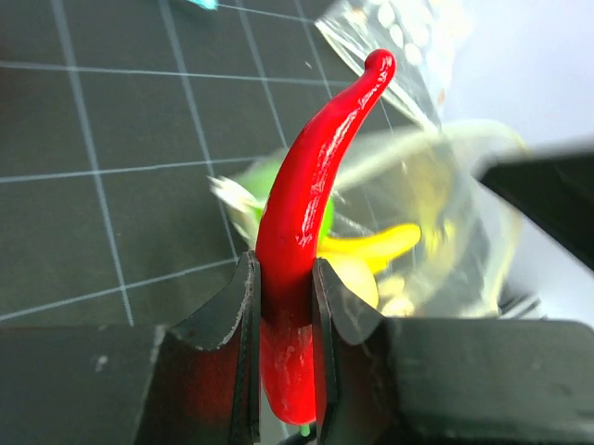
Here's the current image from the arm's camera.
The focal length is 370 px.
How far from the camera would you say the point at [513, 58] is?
approximately 0.587 m
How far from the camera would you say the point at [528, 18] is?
approximately 0.562 m
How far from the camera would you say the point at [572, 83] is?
approximately 0.530 m
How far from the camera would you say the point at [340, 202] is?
approximately 0.468 m
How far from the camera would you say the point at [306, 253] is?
approximately 0.125 m
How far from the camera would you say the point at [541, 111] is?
approximately 0.567 m
